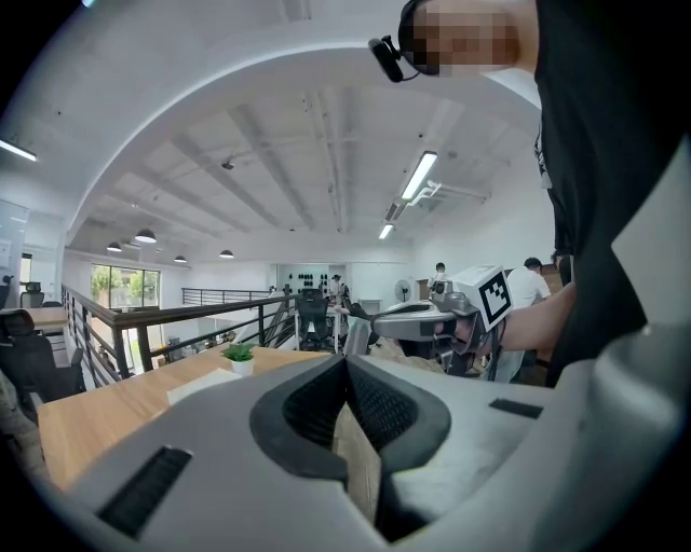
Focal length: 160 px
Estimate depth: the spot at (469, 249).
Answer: about 311.0 centimetres
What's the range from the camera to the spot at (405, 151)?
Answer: about 235.2 centimetres
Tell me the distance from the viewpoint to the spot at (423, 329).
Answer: about 19.7 centimetres
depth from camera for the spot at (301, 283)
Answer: about 623.3 centimetres
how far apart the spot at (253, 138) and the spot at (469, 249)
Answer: about 477.3 centimetres
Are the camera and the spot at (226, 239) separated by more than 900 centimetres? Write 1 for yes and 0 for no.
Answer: 0
